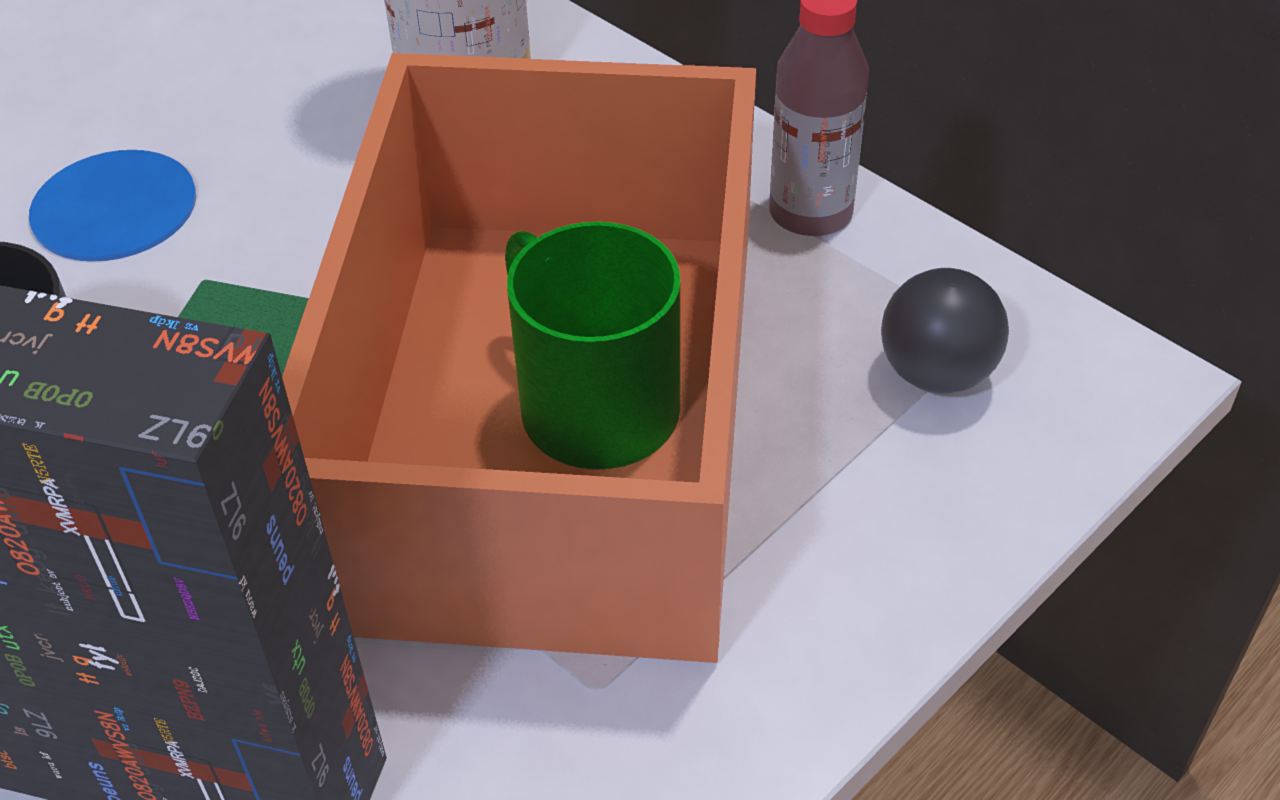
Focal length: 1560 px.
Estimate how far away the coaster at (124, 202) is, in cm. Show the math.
Physical size ≈ 10.0 cm
Opposite edges: (30, 226), (194, 185)
Apparent size = √((194 − 30)² + (226 − 185)²) = 169 px
Distance from the camera = focal length × physical size / apparent size = 1560 × 10.0 / 169 = 92.3 cm
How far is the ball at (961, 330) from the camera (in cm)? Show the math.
Physical size ≈ 6.5 cm
Opposite edges: (881, 330), (1008, 330)
Apparent size = 1008 − 881 = 127 px
Distance from the camera = focal length × physical size / apparent size = 1560 × 6.5 / 127 = 79.8 cm
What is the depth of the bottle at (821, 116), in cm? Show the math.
Physical size ≈ 5.0 cm
Opposite edges: (774, 113), (863, 120)
Apparent size = √((863 − 774)² + (120 − 113)²) = 89 px
Distance from the camera = focal length × physical size / apparent size = 1560 × 5.0 / 89 = 87.6 cm
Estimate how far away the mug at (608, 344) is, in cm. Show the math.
Physical size ≈ 8.2 cm
Opposite edges: (514, 351), (679, 339)
Apparent size = √((679 − 514)² + (351 − 339)²) = 165 px
Distance from the camera = focal length × physical size / apparent size = 1560 × 8.2 / 165 = 77.5 cm
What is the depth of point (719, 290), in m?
0.728
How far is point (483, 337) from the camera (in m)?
0.874
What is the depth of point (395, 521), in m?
0.674
